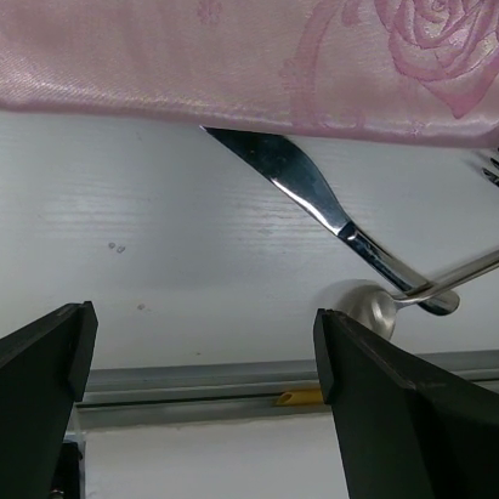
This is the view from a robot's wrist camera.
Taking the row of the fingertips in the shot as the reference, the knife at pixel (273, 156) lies above it.
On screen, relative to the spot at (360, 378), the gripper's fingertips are higher.
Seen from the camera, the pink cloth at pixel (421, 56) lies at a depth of 0.226m.
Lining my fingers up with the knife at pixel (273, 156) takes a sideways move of 0.032m right.
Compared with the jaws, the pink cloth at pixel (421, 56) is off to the right.
